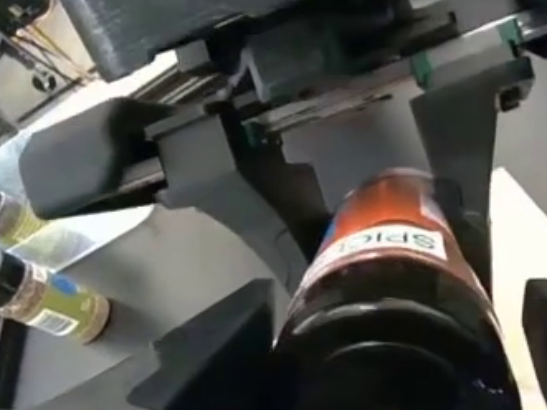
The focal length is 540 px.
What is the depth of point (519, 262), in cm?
30.6
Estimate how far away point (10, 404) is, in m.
0.483
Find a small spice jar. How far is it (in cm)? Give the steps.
Pixel: (30, 295)
Edge pixels: (26, 323), (47, 269)
Size in the image = sqrt((47 - 26)**2 + (323 - 269)**2) = 58 px
Actual size ~ 4.5 cm
Distance = focal length * actual size / size in the image = 540 * 4.5 / 58 = 41.9 cm
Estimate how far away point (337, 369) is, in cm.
7.0
